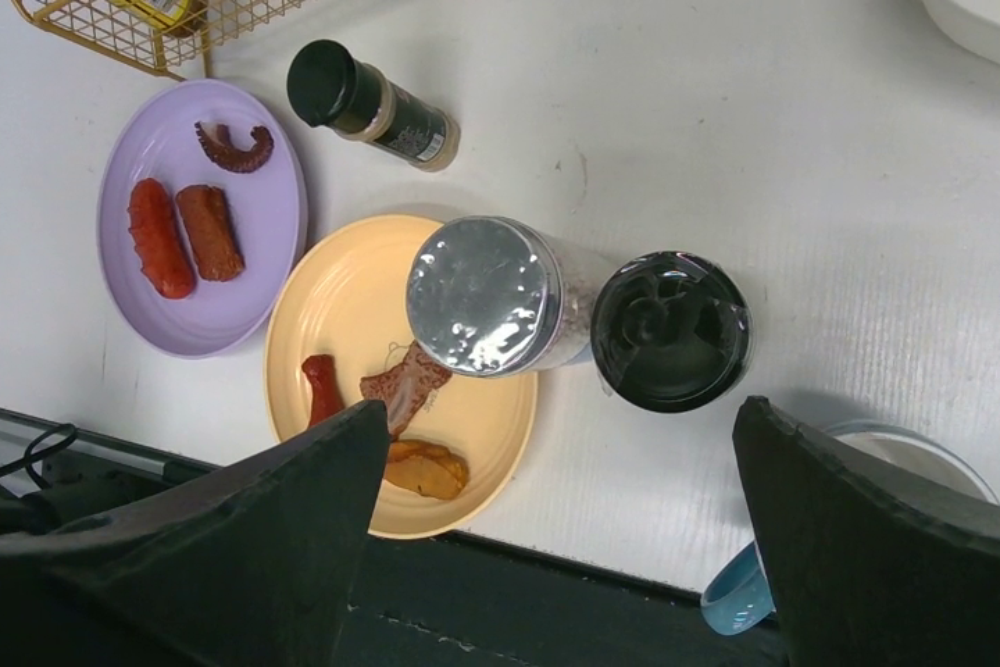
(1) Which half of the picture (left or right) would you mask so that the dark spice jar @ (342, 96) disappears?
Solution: left
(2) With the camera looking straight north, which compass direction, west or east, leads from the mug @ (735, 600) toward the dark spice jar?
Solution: west
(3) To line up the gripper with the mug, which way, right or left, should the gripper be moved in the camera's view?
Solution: right
